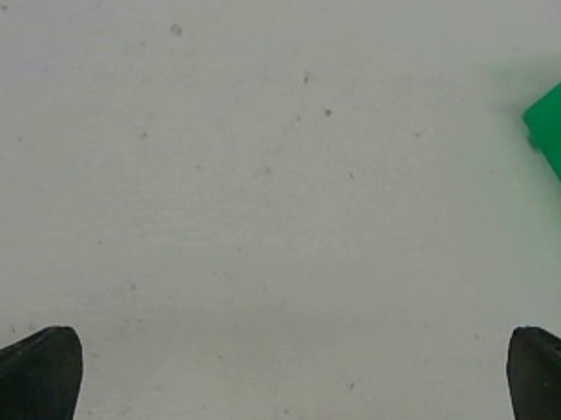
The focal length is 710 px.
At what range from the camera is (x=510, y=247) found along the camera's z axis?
1.660 ft

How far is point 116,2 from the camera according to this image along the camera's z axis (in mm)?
448

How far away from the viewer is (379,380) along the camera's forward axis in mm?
402

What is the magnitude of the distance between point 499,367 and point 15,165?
0.311 meters

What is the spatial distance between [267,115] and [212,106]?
0.120ft

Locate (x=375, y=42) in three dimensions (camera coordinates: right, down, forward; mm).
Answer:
(72, -124, 537)

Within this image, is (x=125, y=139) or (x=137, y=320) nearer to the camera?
(x=137, y=320)

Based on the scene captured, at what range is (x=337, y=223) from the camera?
44.5cm

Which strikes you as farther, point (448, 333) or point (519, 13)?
point (519, 13)

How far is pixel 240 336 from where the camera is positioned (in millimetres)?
378

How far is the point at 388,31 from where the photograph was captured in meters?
0.548

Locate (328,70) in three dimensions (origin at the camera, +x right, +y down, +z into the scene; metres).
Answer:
(0.034, -0.096, 0.500)

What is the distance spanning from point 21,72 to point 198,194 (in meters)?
0.114

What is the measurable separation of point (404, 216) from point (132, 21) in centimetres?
21.1

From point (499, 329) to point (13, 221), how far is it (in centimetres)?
30.6

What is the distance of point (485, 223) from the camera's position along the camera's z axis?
0.505 m

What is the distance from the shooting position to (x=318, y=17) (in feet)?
1.713

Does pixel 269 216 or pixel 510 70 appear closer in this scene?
pixel 269 216

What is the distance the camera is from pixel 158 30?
452mm

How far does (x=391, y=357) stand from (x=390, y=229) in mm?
89

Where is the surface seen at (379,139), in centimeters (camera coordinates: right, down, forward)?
(6.9, -4.8, 49.2)

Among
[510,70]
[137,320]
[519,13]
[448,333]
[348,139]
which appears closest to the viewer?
[137,320]

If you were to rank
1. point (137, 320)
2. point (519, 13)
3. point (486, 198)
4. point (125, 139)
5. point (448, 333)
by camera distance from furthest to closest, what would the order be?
1. point (519, 13)
2. point (486, 198)
3. point (448, 333)
4. point (125, 139)
5. point (137, 320)
